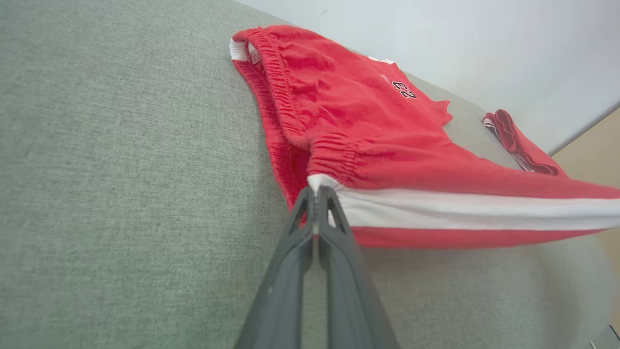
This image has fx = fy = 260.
1. From the camera's point of view, is the spot at x=184, y=55 more than 50 centimeters away?
No.
2. Which one is closer up, the spot at x=555, y=5 or the spot at x=219, y=311?
The spot at x=219, y=311.
3. how far away is the spot at x=203, y=187 from the camera in this shot
~14.8 centimeters.
4. Checking: how far is the spot at x=543, y=288 from my camera right now?
~25.1 centimeters.
5. Between the spot at x=473, y=329 and the spot at x=461, y=229, which is further from where the shot was taken?
The spot at x=473, y=329.
6. how far away is the spot at x=203, y=187 from the spot at x=473, y=329
~22.0 centimeters.
7. I'd like to know the distance between the spot at x=461, y=229 and the spot at x=184, y=55.
~23.0 centimeters.
